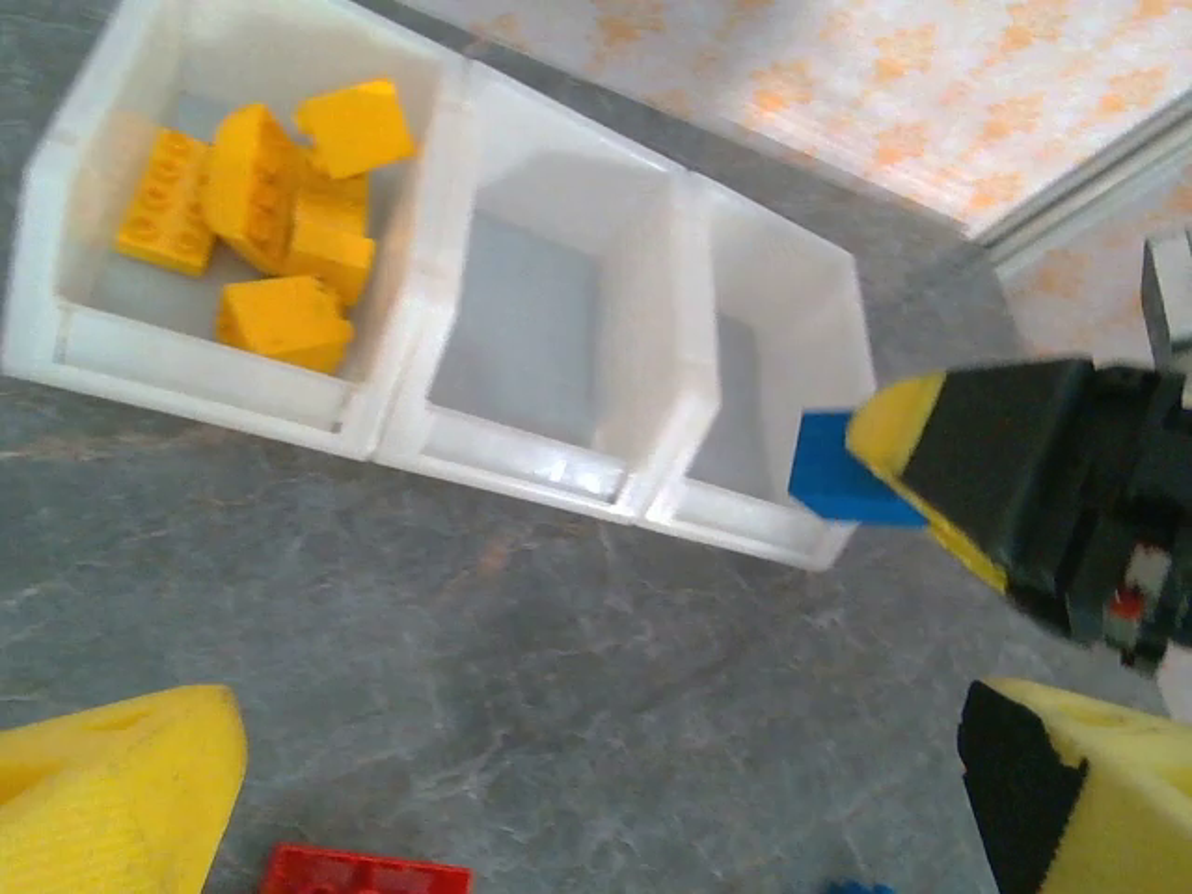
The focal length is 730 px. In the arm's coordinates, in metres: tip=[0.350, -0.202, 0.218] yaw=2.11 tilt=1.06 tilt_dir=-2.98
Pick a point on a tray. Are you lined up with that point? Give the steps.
Tray: pixel (401, 317)
Spot straight below the gripper: (277, 795)
Gap right in the picture ≈ -0.001 m
Gap up in the picture ≈ 0.152 m
Picture right, in the arm's axes = (cos(yaw), sin(yaw)) = (cos(2.11), sin(2.11)) = (-0.513, 0.858)
Picture up, in the arm's axes = (-sin(yaw), cos(yaw)) = (-0.858, -0.513)
Move = gap right · picture right + gap up · picture up = -0.001 · (-0.513, 0.858) + 0.152 · (-0.858, -0.513) = (-0.130, -0.079) m
Target = tip + move = (0.350, -0.202) + (-0.130, -0.079) = (0.220, -0.281) m
Distance to move = √((-0.130)² + (-0.079)²) = 0.152 m
Lined up (within 0.02 m)? 0.152 ≥ 0.02, so no
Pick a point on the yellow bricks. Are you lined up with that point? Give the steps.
Yellow bricks: pixel (261, 205)
Spot straight below the gripper: (277, 795)
Gap right in the picture ≈ -0.054 m
Gap up in the picture ≈ 0.218 m
Picture right, in the arm's axes = (cos(yaw), sin(yaw)) = (cos(2.11), sin(2.11)) = (-0.513, 0.858)
Picture up, in the arm's axes = (-sin(yaw), cos(yaw)) = (-0.858, -0.513)
Move = gap right · picture right + gap up · picture up = -0.054 · (-0.513, 0.858) + 0.218 · (-0.858, -0.513) = (-0.159, -0.158) m
Target = tip + move = (0.350, -0.202) + (-0.159, -0.158) = (0.191, -0.360) m
Distance to move = √((-0.159)² + (-0.158)²) = 0.224 m
Lined up (within 0.02 m)? 0.224 ≥ 0.02, so no
